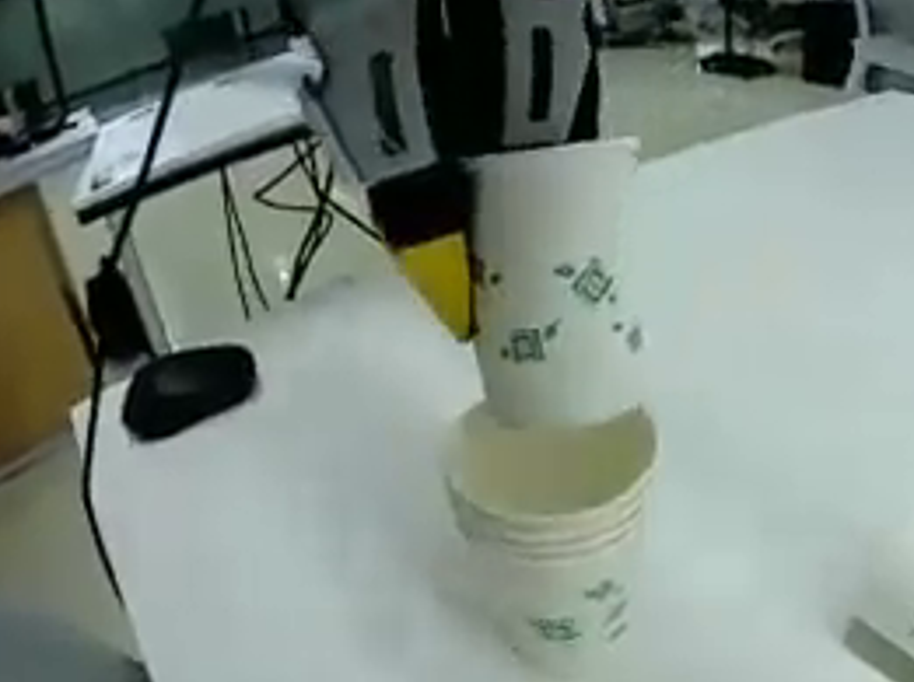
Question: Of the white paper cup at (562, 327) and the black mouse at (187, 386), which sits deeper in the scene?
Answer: That would be the black mouse.

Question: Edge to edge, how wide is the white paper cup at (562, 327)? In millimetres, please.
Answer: Looks like 45 mm.

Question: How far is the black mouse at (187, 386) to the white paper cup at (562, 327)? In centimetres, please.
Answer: About 32.7 cm apart.

